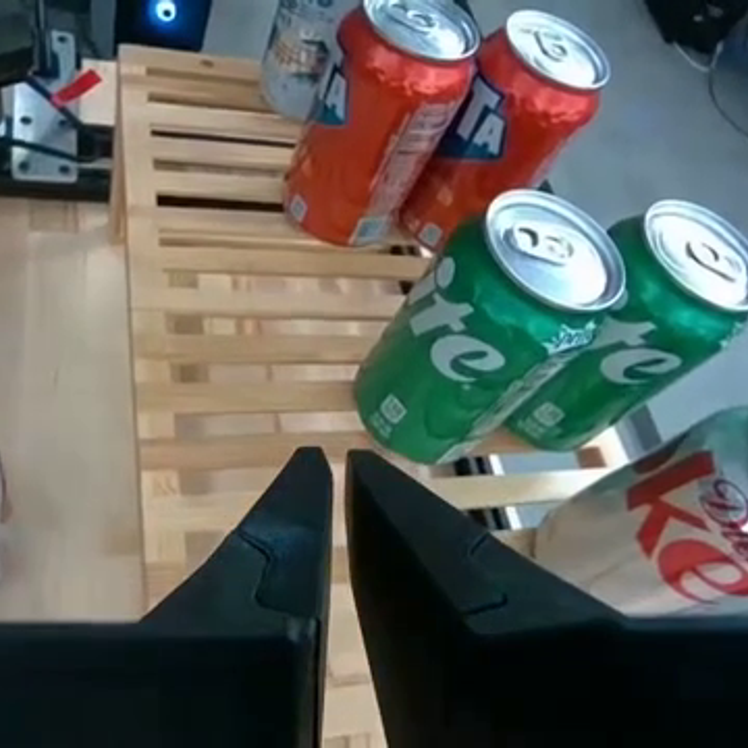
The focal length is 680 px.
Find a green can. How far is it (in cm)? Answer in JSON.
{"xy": [510, 300], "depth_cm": 22.4}
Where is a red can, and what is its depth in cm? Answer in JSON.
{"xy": [532, 102], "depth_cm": 30.3}
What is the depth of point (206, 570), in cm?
6.7
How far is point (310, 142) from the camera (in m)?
0.330
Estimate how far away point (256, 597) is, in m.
0.062
